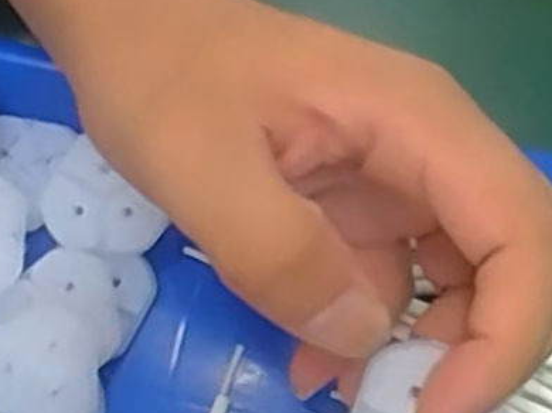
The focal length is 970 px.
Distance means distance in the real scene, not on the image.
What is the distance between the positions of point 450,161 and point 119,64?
75 millimetres

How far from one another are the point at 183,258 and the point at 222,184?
0.12 m

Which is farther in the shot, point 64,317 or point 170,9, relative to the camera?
point 64,317

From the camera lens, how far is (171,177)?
195 millimetres

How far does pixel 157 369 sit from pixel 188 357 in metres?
0.01

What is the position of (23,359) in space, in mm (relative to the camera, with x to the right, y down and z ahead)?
(-73, 45, 280)

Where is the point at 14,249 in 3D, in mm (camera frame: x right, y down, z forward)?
(-77, 13, 287)

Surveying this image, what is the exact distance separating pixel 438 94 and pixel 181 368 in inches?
5.38

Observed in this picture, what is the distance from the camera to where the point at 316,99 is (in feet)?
0.69

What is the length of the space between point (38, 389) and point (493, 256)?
0.477ft

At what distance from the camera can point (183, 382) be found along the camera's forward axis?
306mm

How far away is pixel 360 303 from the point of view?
0.19 meters

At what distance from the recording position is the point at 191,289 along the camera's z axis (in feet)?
1.02

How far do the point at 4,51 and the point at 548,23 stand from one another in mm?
187

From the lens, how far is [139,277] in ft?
0.99

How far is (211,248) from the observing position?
190 mm

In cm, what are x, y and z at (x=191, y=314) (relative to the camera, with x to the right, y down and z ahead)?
(-2.7, 3.5, 30.9)

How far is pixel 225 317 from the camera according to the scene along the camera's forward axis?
1.008ft

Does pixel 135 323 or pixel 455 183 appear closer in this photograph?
pixel 455 183

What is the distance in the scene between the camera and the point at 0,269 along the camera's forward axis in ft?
0.94
